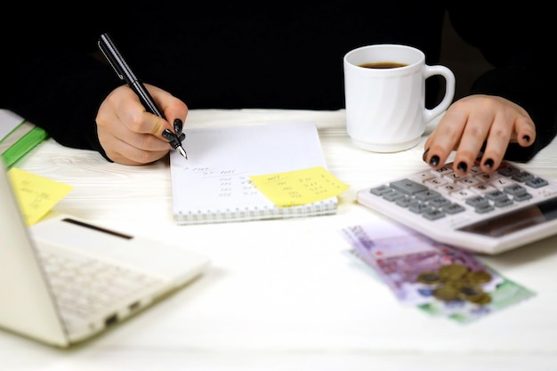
Depth to the spiral notebook, please. Report lengths in mm.
Answer: 954
Which one is less deep in the scene, the laptop keyboard or the black ballpoint pen at (x=136, y=86)?
Answer: laptop keyboard
With the spot at pixel (x=360, y=124) as zero, what's the depth of the spot at pixel (x=242, y=92)? Report lengths in mm.
Answer: 295
In the actual world, the laptop keyboard at (x=91, y=283) is how far from the black ballpoint pen at (x=136, y=86)? Report lengths in mm.
Answer: 264
distance from camera to the white coffee cup? Report lengths in mm.
Answer: 956
Need to know the nearer one: the spot at pixel (x=542, y=184) or the spot at pixel (x=10, y=146).
Answer: spot at pixel (x=542, y=184)
what is distance between the spiral notebook at (x=234, y=167) and the white coffee cup at (x=390, y=96)
Report lengths in mm.
Answer: 155
